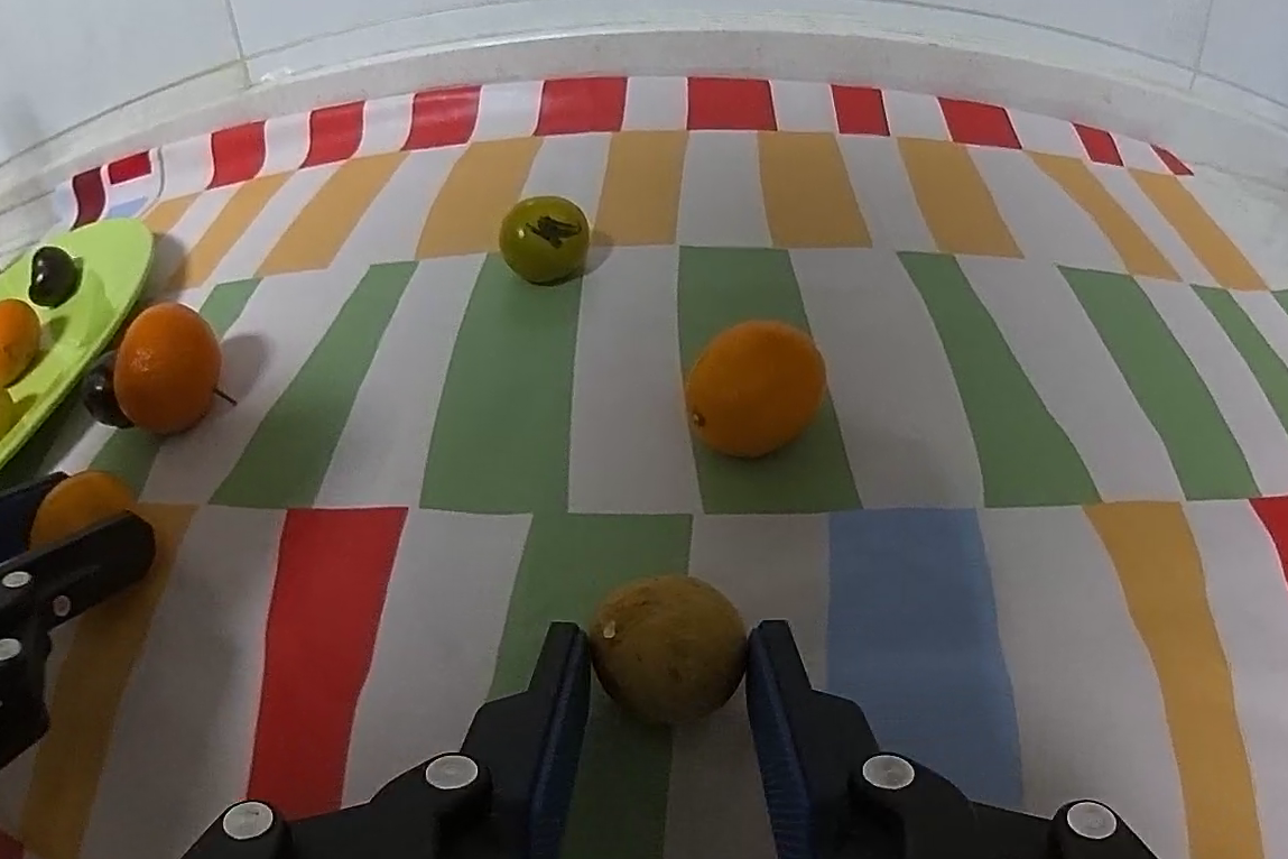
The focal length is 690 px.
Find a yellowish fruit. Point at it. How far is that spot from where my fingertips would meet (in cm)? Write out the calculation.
Where the fingertips would meet: pixel (673, 647), depth ≈ 12.9 cm
Yellowish fruit: pixel (666, 644), depth ≈ 11.2 cm
Ahead = object depth − fingertip depth = 11.2 − 12.9 = -1.7 cm
Right of the fingertips ≈ -0.1 cm
Down from the fingertips ≈ -0.5 cm
Total distance = √(ahead² + right² + down²) = √((-1.7)² + (-0.1)² + (-0.5)²) = 1.8 cm
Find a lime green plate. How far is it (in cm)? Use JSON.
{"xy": [111, 289], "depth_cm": 22.6}
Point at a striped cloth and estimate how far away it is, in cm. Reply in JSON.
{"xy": [1102, 517], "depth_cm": 15.5}
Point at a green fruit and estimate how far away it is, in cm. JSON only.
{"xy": [547, 229], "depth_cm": 20.8}
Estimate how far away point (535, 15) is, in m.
0.305
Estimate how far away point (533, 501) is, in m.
0.164
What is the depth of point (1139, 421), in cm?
17.7
